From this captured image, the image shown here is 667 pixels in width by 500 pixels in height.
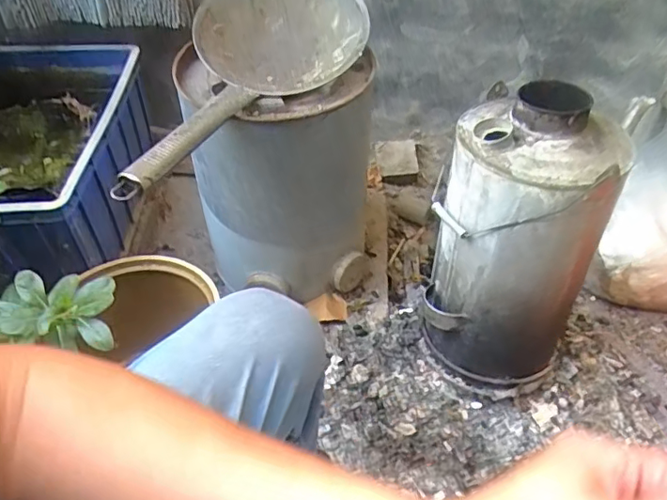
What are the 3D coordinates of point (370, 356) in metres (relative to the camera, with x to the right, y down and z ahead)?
(0.063, 0.180, 0.957)

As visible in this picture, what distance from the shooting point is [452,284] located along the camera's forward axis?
2.712 feet

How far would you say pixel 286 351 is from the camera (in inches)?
17.62

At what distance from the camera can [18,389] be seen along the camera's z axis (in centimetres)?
27.0

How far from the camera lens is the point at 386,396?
886 millimetres

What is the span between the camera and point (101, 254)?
1.014 meters

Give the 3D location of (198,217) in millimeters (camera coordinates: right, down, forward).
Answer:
(-319, -77, 1338)

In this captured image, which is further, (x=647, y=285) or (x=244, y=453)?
(x=647, y=285)

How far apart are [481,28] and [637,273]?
600 millimetres

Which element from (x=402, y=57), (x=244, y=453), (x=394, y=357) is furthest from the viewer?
(x=402, y=57)

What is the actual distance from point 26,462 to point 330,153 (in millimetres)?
675

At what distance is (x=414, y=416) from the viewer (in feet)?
2.861

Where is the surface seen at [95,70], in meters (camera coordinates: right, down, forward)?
(-0.512, -0.385, 1.216)

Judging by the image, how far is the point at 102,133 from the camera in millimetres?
1005

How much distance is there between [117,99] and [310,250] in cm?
47.3

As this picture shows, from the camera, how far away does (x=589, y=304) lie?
1.119 meters

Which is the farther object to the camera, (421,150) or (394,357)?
(421,150)

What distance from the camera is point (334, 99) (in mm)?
833

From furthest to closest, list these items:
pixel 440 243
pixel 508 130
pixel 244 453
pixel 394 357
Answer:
pixel 394 357 → pixel 440 243 → pixel 508 130 → pixel 244 453

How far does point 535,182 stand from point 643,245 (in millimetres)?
526

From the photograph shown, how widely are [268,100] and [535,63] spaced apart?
76.3cm

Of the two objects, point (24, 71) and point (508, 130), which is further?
point (24, 71)

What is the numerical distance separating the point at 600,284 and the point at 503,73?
53.0cm
